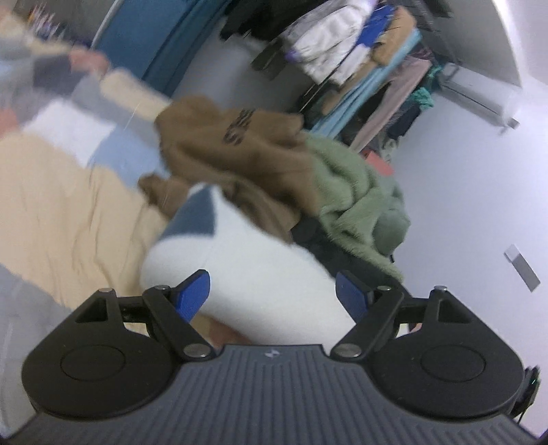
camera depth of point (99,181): 13 in
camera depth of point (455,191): 67 in
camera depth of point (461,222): 62 in
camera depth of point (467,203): 62 in
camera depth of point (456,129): 71 in
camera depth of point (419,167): 81 in
